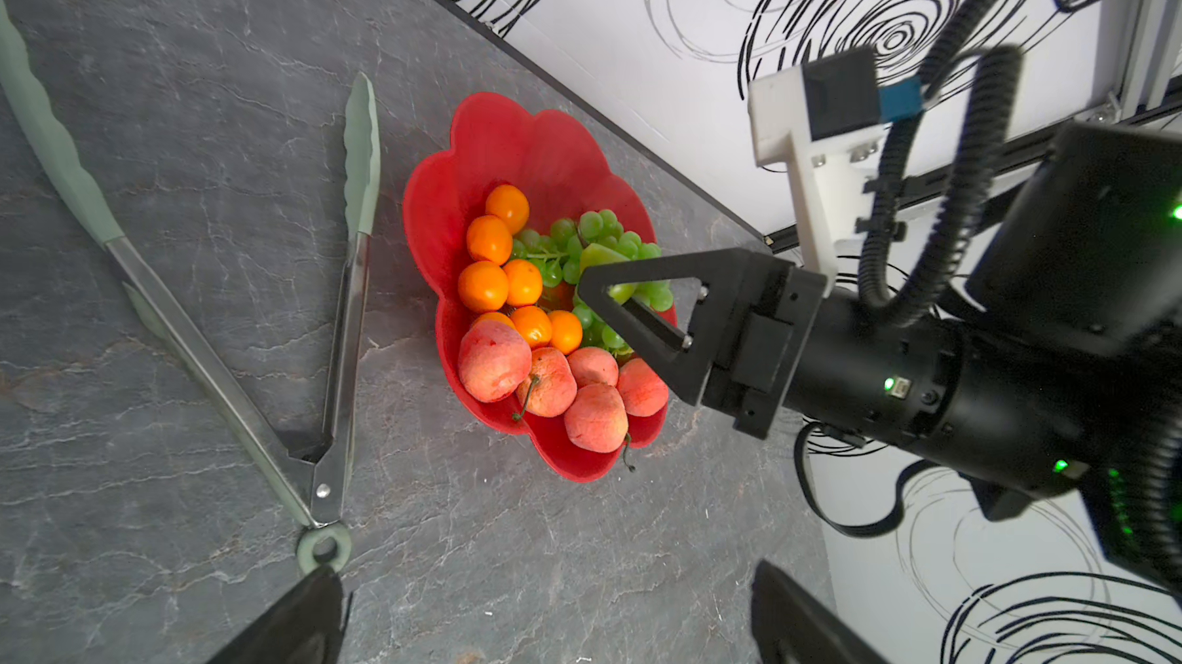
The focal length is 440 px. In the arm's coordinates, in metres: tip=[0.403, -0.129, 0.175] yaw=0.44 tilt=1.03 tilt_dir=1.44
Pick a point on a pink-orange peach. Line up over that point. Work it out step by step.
Pink-orange peach: pixel (642, 388)
Spot straight below the gripper: (309, 541)
Offset right in the image ≈ 0.197 m
Offset up in the image ≈ 0.088 m
Image right, in the arm's axes = (cos(yaw), sin(yaw)) = (cos(0.44), sin(0.44)) = (0.905, 0.426)
Image up, in the arm's axes = (-sin(yaw), cos(yaw)) = (-0.426, 0.905)
Move = offset right · image right + offset up · image up = 0.197 · (0.905, 0.426) + 0.088 · (-0.426, 0.905) = (0.141, 0.164) m
Target = tip + move = (0.403, -0.129) + (0.141, 0.164) = (0.544, 0.035) m
Length of the move = √(0.141² + 0.164²) = 0.216 m
Lined up already (within 0.02 m)? 0.216 ≥ 0.02, so no
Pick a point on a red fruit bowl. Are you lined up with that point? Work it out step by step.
Red fruit bowl: pixel (537, 154)
Spot straight below the gripper: (309, 541)
Offset right in the image ≈ 0.113 m
Offset up in the image ≈ 0.253 m
Image right, in the arm's axes = (cos(yaw), sin(yaw)) = (cos(0.44), sin(0.44)) = (0.905, 0.426)
Image up, in the arm's axes = (-sin(yaw), cos(yaw)) = (-0.426, 0.905)
Move = offset right · image right + offset up · image up = 0.113 · (0.905, 0.426) + 0.253 · (-0.426, 0.905) = (-0.006, 0.277) m
Target = tip + move = (0.403, -0.129) + (-0.006, 0.277) = (0.397, 0.148) m
Length of the move = √((-0.006)² + 0.277²) = 0.277 m
Lined up (within 0.02 m)? 0.277 ≥ 0.02, so no
